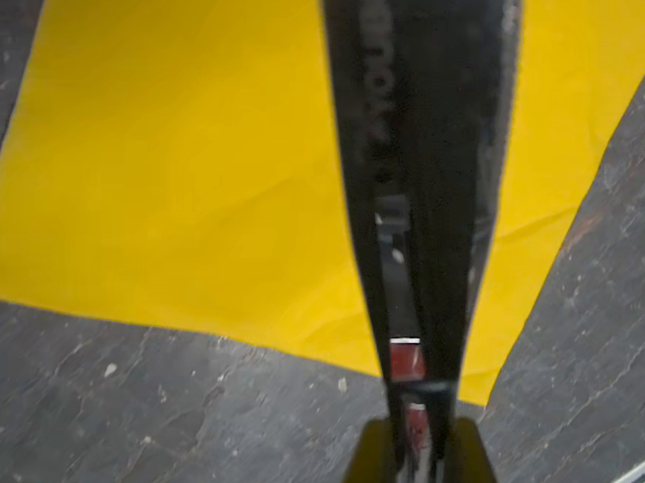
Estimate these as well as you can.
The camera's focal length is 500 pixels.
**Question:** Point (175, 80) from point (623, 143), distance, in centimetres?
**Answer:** 17.7 centimetres

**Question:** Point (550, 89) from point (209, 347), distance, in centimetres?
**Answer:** 16.3 centimetres

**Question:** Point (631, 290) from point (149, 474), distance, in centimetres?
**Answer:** 22.7 centimetres

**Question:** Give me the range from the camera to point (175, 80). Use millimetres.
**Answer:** 165 millimetres

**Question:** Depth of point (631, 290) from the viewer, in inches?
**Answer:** 8.9 inches

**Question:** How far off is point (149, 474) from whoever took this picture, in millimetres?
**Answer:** 234 millimetres

